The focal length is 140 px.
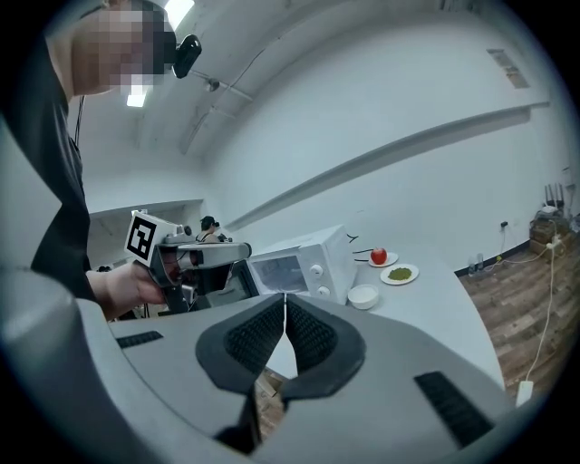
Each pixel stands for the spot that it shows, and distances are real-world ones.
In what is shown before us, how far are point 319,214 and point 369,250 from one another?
827mm

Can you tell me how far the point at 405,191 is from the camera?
1042 millimetres

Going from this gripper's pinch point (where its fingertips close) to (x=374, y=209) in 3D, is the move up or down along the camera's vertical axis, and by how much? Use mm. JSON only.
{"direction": "up", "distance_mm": 249}

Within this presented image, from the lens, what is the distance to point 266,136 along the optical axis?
157.8cm

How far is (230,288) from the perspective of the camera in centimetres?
58.1

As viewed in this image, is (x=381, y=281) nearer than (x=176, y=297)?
No

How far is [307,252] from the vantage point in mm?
406

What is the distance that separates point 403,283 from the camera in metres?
0.378

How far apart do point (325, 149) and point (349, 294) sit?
1341mm

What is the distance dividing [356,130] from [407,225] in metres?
1.027

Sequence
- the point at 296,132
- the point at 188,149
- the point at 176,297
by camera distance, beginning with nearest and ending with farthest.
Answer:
the point at 176,297, the point at 296,132, the point at 188,149

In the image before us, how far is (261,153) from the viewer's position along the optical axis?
1.677 metres

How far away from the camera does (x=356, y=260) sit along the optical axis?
0.766m

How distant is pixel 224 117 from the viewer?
1756mm

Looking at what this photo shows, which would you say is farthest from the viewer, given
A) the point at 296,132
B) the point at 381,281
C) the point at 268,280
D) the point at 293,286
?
the point at 296,132

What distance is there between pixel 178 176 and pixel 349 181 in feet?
9.358

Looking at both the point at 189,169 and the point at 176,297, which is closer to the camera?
the point at 176,297

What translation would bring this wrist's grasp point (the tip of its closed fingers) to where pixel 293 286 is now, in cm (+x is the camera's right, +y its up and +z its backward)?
(3.3, -22.3, -52.0)

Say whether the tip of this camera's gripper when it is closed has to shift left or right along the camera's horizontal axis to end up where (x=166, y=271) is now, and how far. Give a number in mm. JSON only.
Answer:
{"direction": "left", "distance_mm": 158}

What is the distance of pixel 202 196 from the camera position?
8.033ft

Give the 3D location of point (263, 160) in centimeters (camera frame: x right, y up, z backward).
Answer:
(-32.2, 90.3, -168.6)

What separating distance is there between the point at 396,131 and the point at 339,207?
0.932 m

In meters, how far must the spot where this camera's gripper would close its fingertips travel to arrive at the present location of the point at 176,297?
0.179

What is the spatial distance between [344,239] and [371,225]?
0.945 m

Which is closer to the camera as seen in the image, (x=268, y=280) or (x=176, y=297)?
(x=176, y=297)

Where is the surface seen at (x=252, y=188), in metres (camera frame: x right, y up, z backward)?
(-0.504, 0.589, -1.882)

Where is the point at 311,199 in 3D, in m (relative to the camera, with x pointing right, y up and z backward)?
(0.280, 0.350, -1.594)
